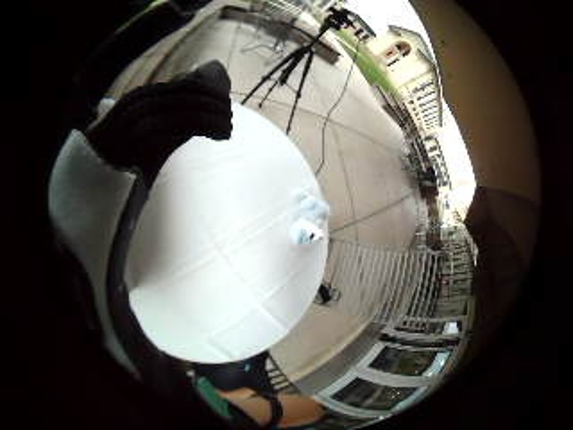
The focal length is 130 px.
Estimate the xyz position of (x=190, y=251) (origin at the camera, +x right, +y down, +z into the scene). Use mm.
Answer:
(-222, 99, 247)

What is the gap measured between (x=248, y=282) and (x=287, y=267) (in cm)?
11.3

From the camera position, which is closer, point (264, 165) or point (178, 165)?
point (178, 165)

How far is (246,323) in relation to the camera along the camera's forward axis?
0.269 metres

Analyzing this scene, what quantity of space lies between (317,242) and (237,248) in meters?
0.242

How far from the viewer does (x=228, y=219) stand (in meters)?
0.302

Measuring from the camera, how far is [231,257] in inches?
11.48

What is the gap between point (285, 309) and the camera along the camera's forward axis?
0.329 meters

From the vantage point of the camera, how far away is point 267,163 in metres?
0.371

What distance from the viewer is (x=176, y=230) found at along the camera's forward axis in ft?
0.783

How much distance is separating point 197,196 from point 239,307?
0.288 metres

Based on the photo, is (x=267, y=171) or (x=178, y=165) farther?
(x=267, y=171)

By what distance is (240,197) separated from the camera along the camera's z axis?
1.062ft

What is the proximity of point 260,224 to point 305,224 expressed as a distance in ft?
0.400

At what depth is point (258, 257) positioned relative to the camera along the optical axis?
32.3 cm

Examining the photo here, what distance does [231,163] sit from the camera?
0.323 meters

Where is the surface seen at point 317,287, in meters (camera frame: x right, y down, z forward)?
(0.087, 0.261, 0.393)

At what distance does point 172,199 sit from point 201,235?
107 mm

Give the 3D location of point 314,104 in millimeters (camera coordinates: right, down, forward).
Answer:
(346, -1520, 1686)

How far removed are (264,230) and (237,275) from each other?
13.0cm
